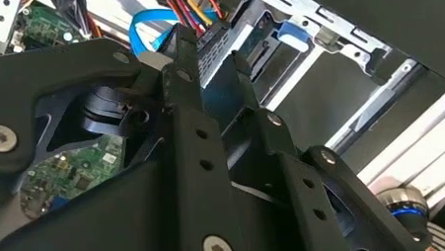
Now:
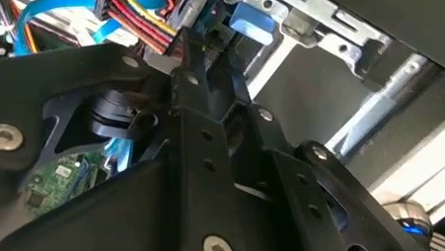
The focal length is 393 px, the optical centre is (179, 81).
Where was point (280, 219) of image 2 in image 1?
on the gripper
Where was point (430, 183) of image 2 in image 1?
[428, 170]
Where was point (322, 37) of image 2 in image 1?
[342, 46]
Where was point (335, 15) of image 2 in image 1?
[353, 31]
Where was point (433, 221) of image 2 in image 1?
[430, 205]
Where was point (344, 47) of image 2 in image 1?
[358, 54]
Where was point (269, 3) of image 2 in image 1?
[306, 23]
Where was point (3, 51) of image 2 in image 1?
hidden
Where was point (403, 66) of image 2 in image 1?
[399, 67]
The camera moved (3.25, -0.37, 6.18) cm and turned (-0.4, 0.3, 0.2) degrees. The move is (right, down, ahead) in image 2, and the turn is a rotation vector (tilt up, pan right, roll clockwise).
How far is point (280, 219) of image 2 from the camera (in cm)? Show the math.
Same point in image 1: it moves with the camera, so can't triangulate
Depth by eye: about 8.7 cm
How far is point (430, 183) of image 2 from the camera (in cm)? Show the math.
Same point in image 1: (428, 170)
Lens distortion: too large to triangulate
Depth by eye: about 40.0 cm
